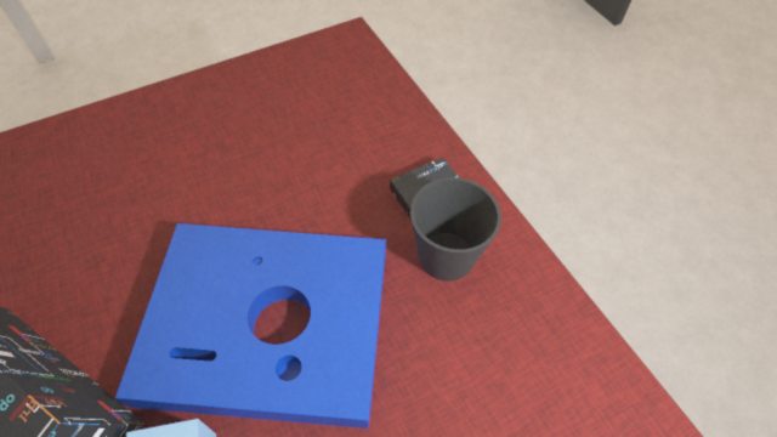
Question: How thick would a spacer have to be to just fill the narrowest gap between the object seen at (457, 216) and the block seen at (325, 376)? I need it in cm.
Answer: Approx. 2.8 cm.

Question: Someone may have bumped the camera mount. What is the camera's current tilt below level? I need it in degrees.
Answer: Approx. 57°.

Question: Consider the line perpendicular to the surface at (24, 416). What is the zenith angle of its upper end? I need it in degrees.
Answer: Approx. 14°.

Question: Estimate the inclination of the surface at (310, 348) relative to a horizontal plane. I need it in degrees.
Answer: Approx. 0°.

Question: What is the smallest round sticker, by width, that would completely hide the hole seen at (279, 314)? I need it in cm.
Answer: Approx. 5.4 cm.

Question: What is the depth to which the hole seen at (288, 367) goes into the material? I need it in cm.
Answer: Approx. 1.7 cm.

